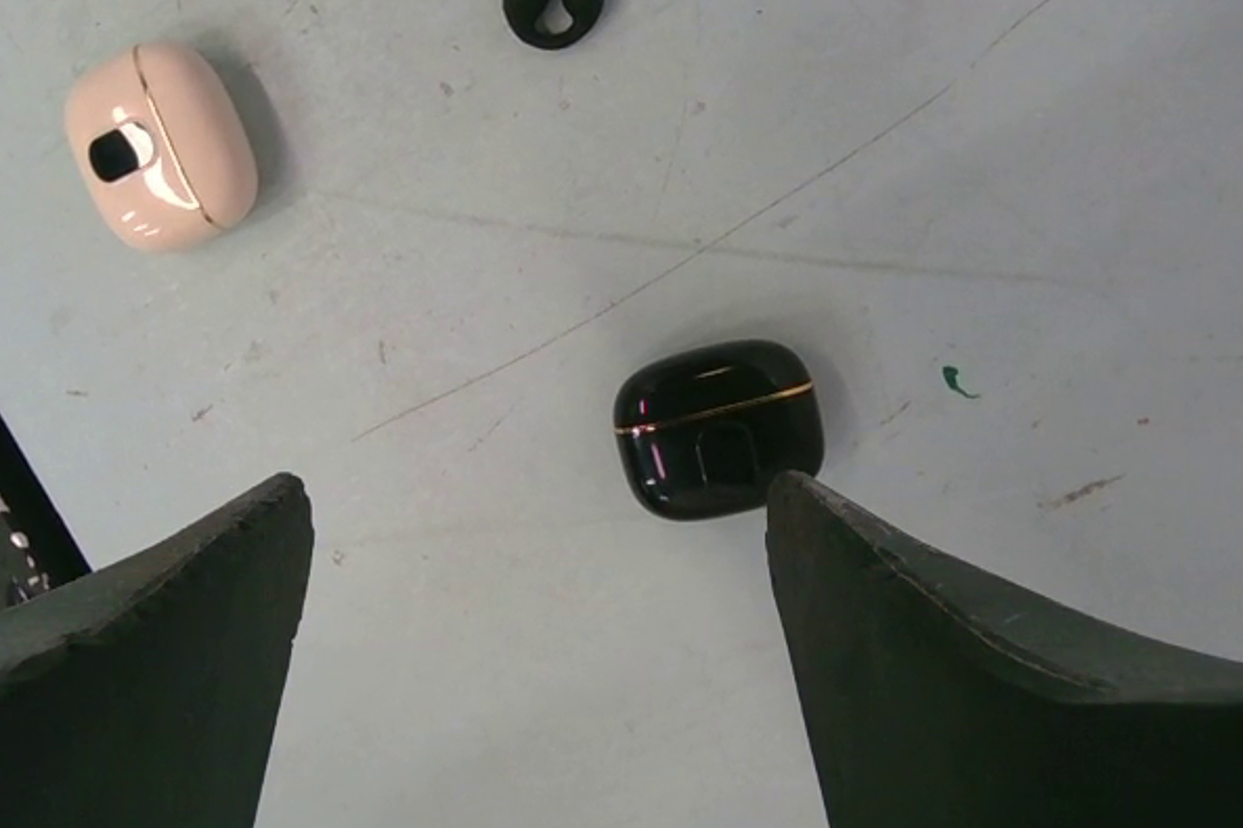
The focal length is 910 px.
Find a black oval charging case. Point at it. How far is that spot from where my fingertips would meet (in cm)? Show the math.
Where the fingertips would meet: at (533, 491), depth ≈ 14.9 cm
Black oval charging case: at (717, 411), depth ≈ 23.3 cm
Ahead = object depth - fingertip depth = 23.3 - 14.9 = 8.4 cm
Right of the fingertips ≈ 4.7 cm
Down from the fingertips ≈ -1.0 cm
Straight-line distance = sqrt(ahead^2 + right^2 + down^2) = sqrt(8.4^2 + 4.7^2 + (-1.0)^2) = 9.7 cm
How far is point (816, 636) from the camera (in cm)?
12.2
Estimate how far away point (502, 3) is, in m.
0.25
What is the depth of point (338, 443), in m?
0.27
